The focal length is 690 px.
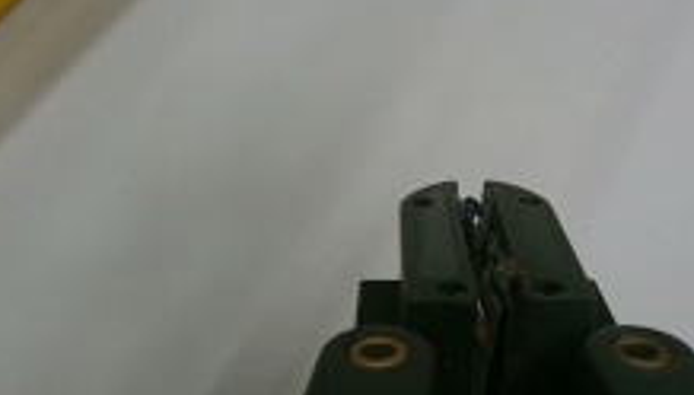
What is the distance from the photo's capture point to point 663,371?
0.222 feet

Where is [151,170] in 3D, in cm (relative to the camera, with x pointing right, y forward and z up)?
(-5.1, 18.7, 0.7)

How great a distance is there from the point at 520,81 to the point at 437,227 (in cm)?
11.7

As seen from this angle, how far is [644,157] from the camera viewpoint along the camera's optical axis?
19.0 cm

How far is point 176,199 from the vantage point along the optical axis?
0.183 meters

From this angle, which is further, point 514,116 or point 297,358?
point 514,116

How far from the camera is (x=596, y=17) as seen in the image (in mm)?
212

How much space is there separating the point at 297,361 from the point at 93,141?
8.1 cm

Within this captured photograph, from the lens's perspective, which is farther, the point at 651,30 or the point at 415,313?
the point at 651,30

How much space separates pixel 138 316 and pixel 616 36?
15.9cm

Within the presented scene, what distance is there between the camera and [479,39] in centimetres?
20.7

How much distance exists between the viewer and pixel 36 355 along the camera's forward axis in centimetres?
16.5

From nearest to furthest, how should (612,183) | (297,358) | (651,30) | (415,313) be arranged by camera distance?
(415,313), (297,358), (612,183), (651,30)

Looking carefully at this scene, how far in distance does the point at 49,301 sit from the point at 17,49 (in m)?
0.077

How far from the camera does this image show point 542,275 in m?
0.082

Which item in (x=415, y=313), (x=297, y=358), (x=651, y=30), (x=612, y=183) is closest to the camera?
(x=415, y=313)

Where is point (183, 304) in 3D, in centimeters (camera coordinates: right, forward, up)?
(-3.9, 17.0, -2.6)

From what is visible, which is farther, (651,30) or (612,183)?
(651,30)

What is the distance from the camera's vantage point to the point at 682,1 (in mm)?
215

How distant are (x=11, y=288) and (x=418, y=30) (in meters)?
0.130

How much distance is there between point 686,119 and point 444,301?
15.0 centimetres

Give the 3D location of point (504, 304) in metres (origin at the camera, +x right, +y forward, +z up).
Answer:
(0.019, 0.083, -0.013)

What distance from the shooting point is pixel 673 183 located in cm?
18.6
